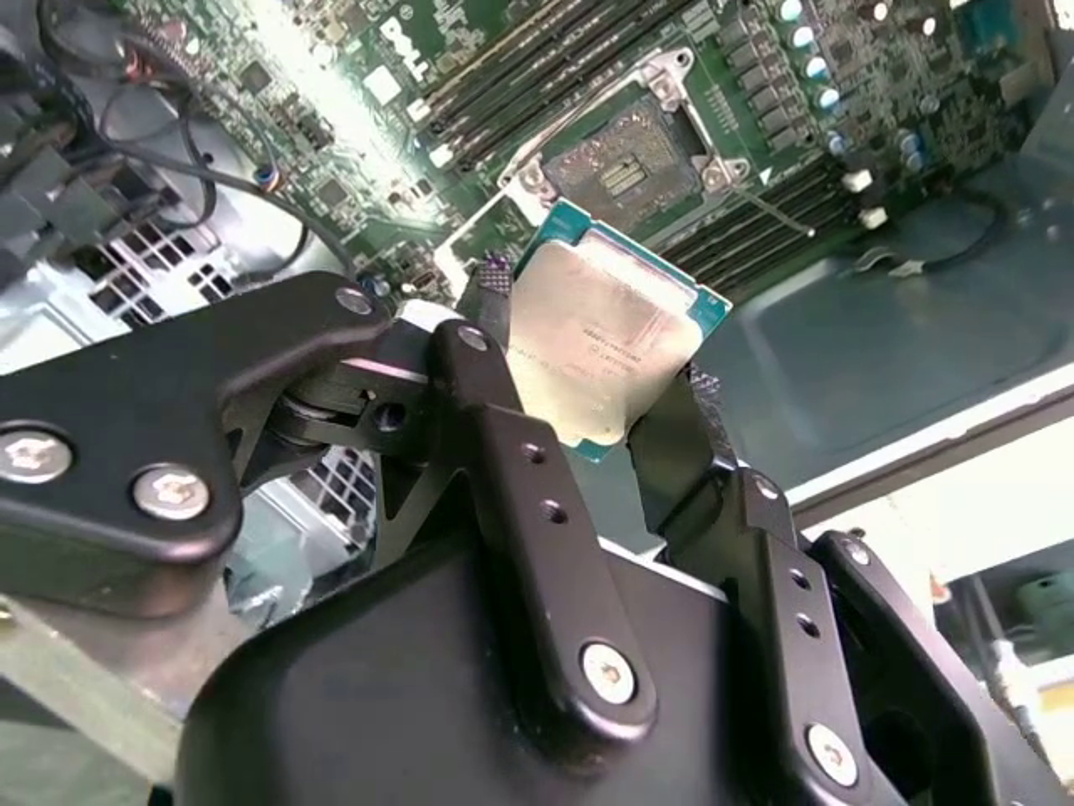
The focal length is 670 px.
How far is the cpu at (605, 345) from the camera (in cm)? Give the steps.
Physical size ≈ 4.1 cm
Edge pixels: (511, 285), (666, 384)
Size in pixels = √((666 - 511)² + (384 - 285)²) = 184 px
Distance = focal length · physical size / size in pixels = 670 · 4.1 / 184 = 14.9 cm
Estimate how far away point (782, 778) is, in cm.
6.5
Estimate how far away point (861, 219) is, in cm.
30.7
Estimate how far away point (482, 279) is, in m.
0.138
